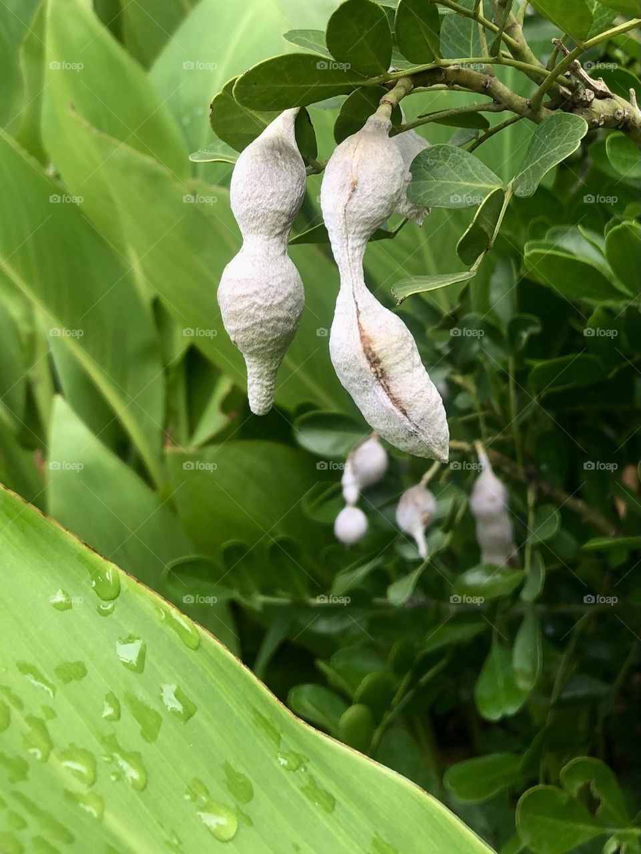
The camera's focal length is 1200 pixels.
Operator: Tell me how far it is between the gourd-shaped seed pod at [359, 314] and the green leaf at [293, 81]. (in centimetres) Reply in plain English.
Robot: That's roughly 5.3 cm.
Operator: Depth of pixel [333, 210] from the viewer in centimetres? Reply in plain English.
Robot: I'd say 25.1 cm.
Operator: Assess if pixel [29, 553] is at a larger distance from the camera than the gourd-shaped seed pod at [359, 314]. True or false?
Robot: true
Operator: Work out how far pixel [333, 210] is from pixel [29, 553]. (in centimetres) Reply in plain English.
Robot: approx 12.5 cm
